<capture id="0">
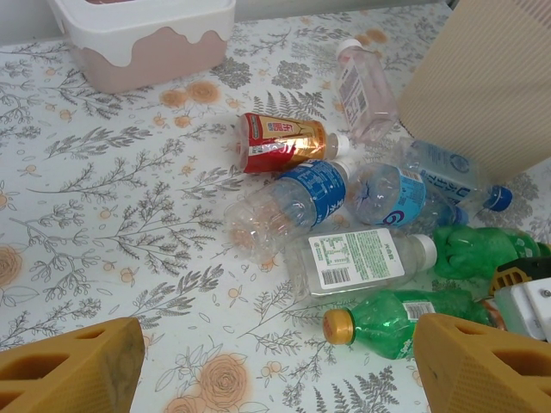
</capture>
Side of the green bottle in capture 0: right.
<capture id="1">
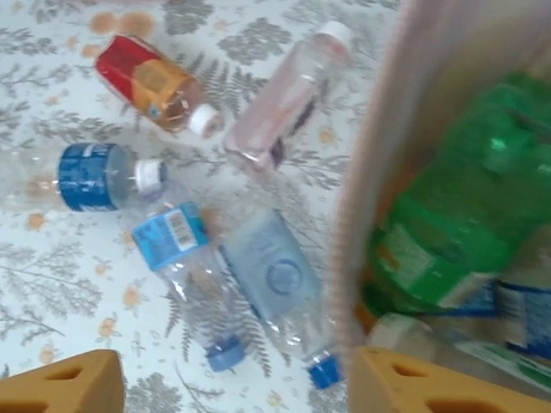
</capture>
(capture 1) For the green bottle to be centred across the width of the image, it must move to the left.
